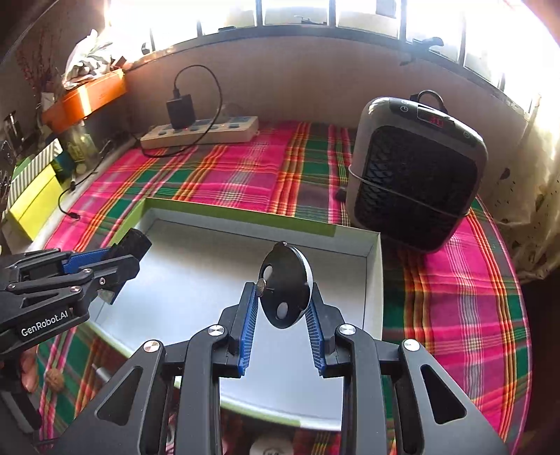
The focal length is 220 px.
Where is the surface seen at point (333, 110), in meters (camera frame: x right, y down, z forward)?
(0.110, -0.252, 0.374)

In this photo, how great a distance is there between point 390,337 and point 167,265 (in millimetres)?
207

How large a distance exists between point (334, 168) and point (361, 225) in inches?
5.08

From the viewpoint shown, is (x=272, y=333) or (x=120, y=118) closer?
(x=272, y=333)

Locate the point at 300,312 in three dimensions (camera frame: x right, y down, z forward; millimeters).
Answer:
(10, 36, 94)

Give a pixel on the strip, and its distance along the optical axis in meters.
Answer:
(199, 133), 0.341 meters

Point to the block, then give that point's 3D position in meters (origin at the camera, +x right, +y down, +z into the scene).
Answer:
(131, 245), at (-0.119, 0.008, 0.144)

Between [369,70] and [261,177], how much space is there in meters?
0.302

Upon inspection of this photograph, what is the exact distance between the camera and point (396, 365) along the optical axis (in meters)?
0.060

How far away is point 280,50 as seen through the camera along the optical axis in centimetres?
29.7

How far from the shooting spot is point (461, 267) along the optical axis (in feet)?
0.566

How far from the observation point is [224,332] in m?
0.075

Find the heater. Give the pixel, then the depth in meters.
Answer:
(416,174), 0.135 meters

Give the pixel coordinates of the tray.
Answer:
(238, 214)

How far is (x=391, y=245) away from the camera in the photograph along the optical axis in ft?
0.633

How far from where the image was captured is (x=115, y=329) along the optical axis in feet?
0.461

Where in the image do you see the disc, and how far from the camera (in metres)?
[285,286], 0.103 metres

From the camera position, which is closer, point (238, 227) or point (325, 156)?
point (238, 227)

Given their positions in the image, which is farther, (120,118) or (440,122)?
(120,118)

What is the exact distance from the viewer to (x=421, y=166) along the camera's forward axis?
0.129 meters

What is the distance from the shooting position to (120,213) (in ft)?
0.796
